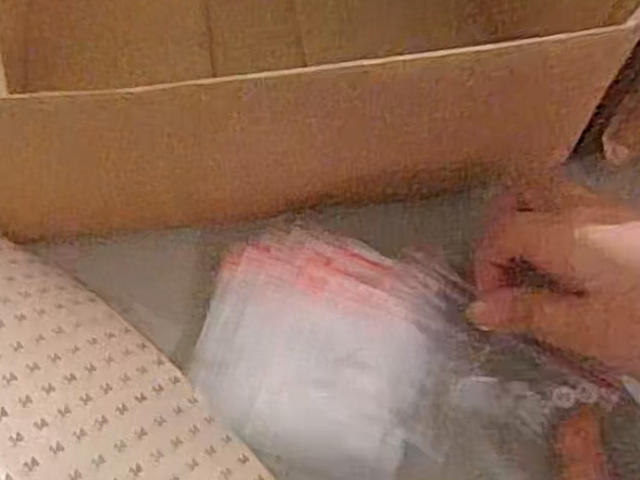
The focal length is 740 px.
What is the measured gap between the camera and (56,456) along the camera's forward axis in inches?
11.23

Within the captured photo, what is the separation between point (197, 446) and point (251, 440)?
2.7cm

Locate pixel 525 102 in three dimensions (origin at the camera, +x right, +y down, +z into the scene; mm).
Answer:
(100, -68, 390)

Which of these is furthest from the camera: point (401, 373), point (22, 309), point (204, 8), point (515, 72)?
point (204, 8)

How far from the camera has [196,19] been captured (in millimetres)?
488

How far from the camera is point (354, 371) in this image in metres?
0.356

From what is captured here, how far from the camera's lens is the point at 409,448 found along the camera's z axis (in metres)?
0.342

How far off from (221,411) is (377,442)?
2.87 inches

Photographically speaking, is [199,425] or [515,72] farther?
[515,72]

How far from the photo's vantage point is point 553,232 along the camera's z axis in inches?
12.55

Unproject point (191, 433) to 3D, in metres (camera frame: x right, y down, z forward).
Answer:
(-0.058, 0.088, 0.327)

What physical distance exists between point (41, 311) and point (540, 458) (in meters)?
0.236

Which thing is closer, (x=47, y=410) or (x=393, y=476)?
(x=47, y=410)

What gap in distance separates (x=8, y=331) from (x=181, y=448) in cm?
9.2

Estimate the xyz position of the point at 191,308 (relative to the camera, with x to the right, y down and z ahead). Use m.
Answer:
(-0.068, 0.036, 0.384)

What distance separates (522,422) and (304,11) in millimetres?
297

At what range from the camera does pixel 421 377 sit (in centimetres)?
35.5

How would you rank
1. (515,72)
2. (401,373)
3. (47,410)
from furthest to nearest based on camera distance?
(515,72)
(401,373)
(47,410)

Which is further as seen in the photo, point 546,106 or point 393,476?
point 546,106

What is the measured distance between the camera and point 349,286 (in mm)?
371

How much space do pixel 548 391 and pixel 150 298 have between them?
0.199 meters

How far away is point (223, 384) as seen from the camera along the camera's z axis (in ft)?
1.142

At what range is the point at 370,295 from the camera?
0.370 m
